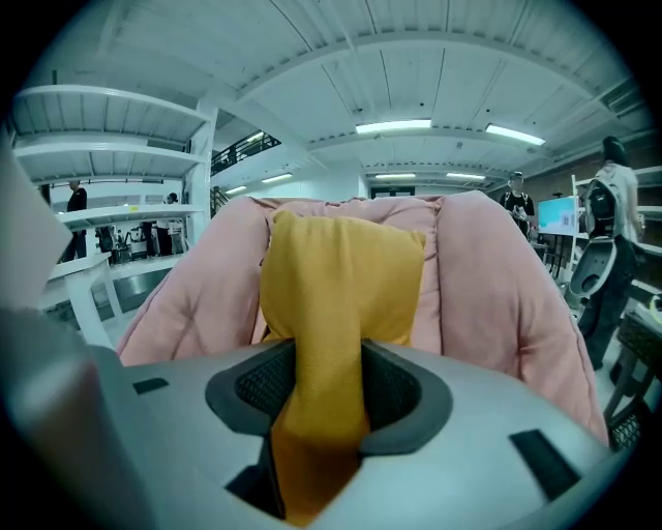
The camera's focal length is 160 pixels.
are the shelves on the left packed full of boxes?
No, they look mostly empty.
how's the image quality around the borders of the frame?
Dark vignetted corners with fisheye distortion.
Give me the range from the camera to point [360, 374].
9.8 centimetres
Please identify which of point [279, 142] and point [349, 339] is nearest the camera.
Point [349, 339]
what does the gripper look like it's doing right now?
It seems to be gripping a mustard-yellow fabric item in front of a pink padded seat or cushion.
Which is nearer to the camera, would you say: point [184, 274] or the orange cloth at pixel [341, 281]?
The orange cloth at pixel [341, 281]
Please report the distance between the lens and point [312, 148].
321.2 centimetres
